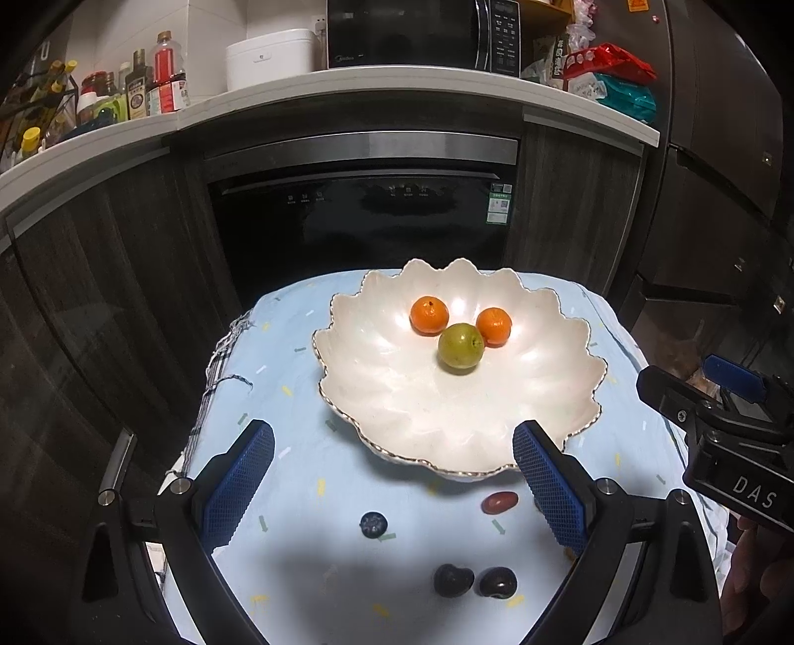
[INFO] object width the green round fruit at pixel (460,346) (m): 0.049
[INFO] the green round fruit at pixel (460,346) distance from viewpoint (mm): 295
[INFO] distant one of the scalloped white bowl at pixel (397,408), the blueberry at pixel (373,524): scalloped white bowl
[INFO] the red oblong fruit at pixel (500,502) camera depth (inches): 8.2
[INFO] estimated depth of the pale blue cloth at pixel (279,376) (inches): 12.7
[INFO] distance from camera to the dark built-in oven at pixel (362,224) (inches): 21.4
